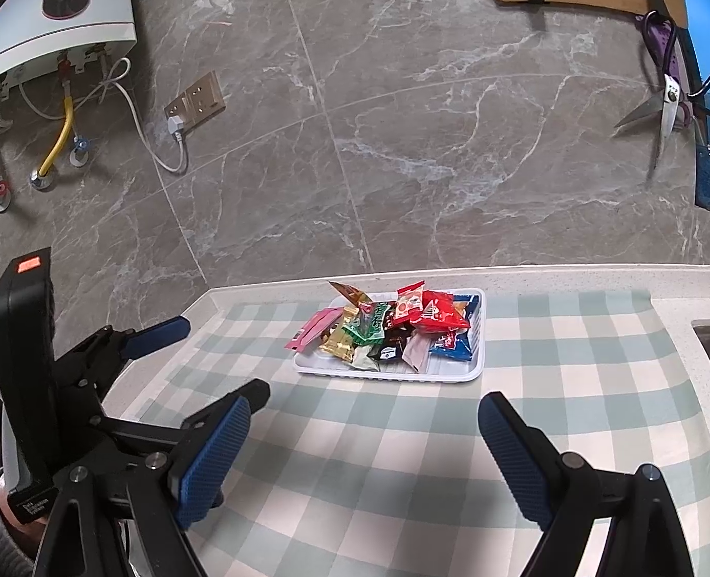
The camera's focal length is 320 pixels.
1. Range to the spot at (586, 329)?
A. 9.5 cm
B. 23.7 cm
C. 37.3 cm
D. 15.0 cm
C
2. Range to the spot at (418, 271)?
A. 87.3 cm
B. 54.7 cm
B
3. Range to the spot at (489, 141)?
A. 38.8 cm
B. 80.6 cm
A
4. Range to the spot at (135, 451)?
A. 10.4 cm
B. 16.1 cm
A
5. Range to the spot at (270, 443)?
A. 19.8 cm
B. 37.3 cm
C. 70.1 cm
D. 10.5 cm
B
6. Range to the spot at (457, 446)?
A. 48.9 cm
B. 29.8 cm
B
